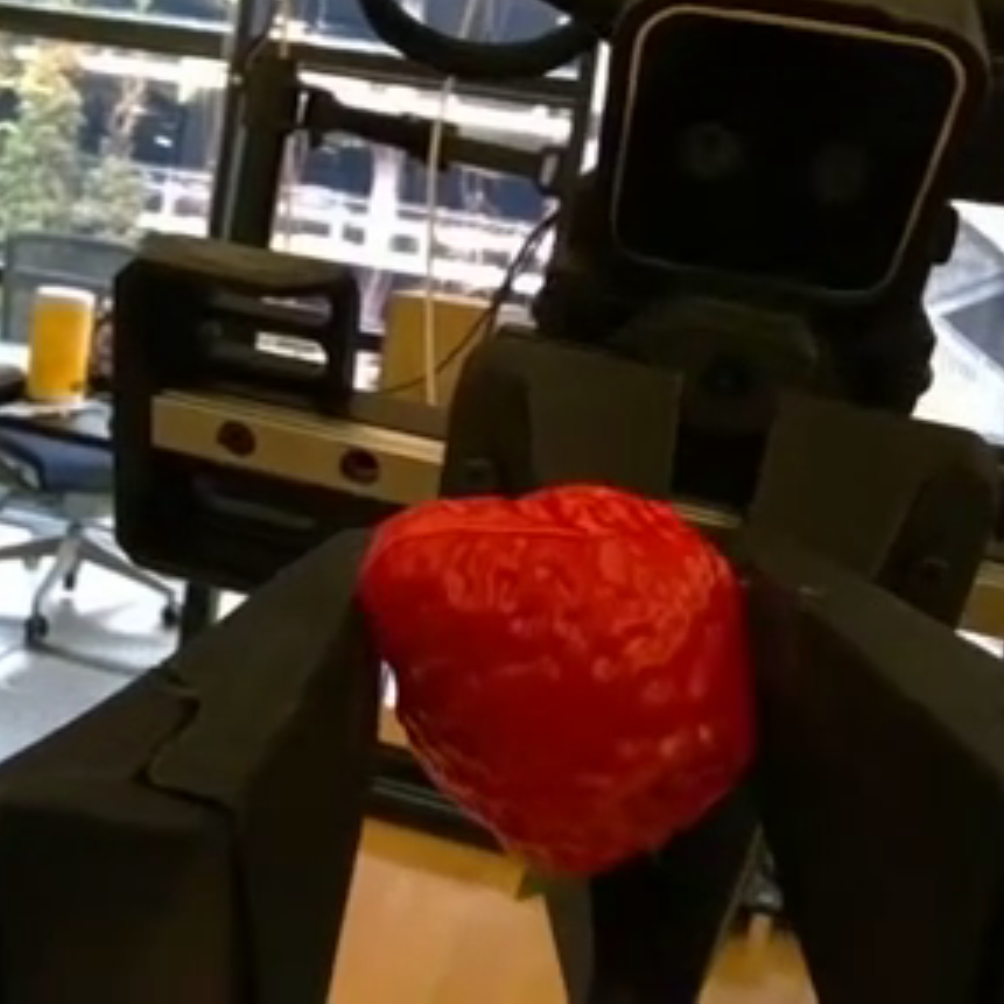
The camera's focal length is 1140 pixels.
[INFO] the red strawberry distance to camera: 3.6 inches
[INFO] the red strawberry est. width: 1.2 inches
